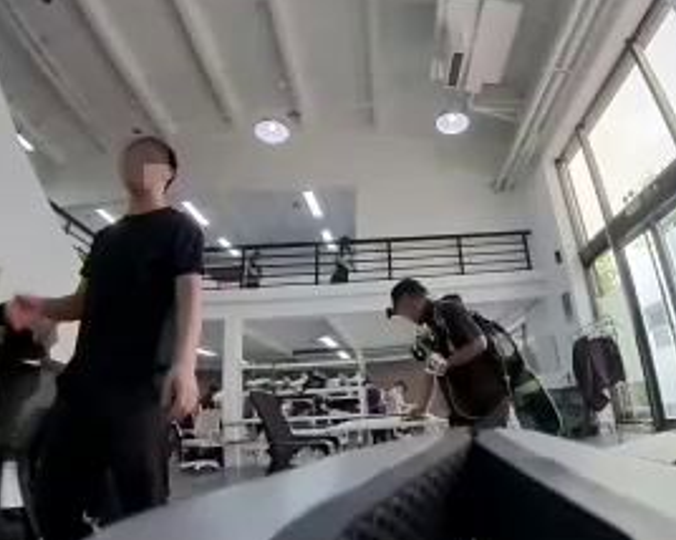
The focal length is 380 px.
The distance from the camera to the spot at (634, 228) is 142.3 in.
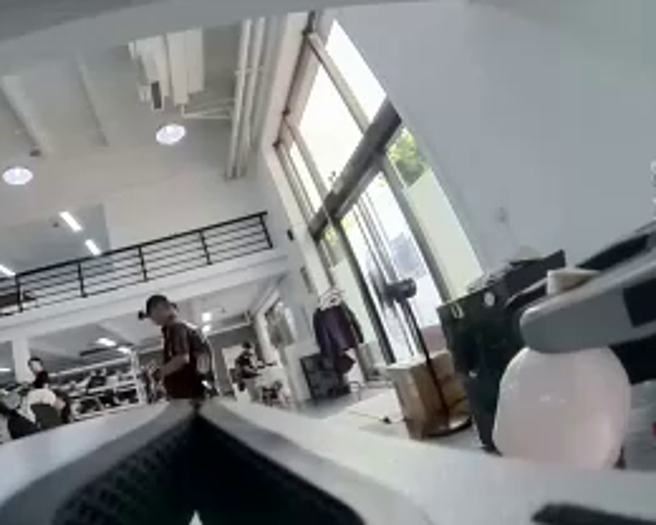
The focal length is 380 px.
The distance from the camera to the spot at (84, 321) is 233.3 in.
